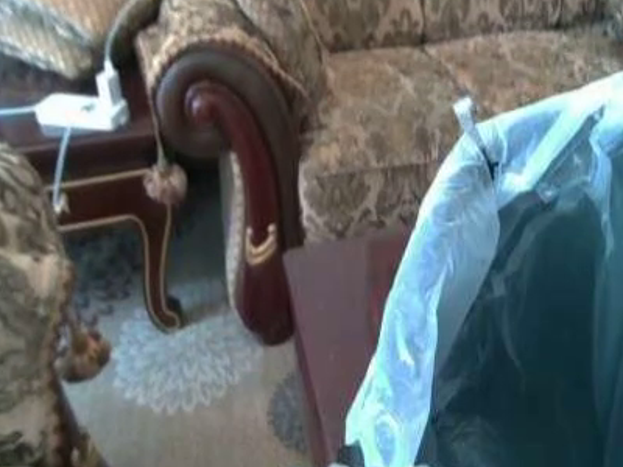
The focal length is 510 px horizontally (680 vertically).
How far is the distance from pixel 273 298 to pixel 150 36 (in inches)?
22.13

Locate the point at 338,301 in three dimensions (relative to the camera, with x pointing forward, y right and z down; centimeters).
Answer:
(78.8, 4.4, 8.0)

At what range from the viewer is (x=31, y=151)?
4.031 ft

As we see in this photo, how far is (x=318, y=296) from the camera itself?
80.0 centimetres

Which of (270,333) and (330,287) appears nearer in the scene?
(330,287)

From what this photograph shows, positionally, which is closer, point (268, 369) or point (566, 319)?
point (566, 319)

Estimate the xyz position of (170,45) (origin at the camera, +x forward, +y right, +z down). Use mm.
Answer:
(1164, -307, -307)

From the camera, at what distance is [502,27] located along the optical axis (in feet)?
5.868

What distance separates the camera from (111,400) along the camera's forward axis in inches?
52.17

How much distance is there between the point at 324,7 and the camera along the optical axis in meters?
1.680

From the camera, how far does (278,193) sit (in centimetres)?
129.9

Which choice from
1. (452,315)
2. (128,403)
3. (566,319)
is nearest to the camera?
(452,315)

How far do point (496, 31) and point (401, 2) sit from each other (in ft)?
1.179

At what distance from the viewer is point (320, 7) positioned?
1678 millimetres

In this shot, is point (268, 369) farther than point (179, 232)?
No

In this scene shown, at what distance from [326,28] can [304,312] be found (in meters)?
1.087

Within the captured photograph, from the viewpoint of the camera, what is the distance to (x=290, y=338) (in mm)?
1405

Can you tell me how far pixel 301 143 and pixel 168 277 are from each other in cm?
55.6

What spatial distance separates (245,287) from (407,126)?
0.527 meters

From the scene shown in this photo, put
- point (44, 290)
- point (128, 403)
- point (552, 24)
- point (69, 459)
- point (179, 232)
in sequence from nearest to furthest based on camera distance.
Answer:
point (44, 290) → point (69, 459) → point (128, 403) → point (179, 232) → point (552, 24)

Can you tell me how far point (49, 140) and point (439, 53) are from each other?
1.175 metres

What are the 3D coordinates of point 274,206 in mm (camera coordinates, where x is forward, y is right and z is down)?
(1301, -90, -50)

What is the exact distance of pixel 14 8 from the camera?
1444 millimetres
